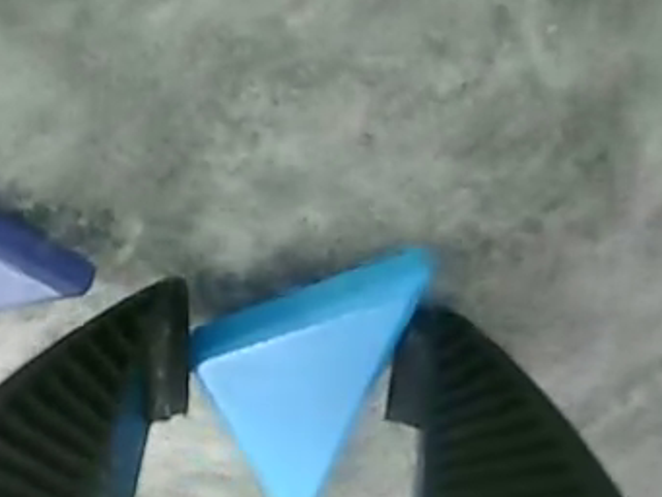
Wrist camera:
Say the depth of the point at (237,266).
12.0 cm.
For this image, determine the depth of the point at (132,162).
11.2 cm.
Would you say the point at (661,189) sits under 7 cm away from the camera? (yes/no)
No.
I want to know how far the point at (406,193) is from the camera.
11.6 cm.
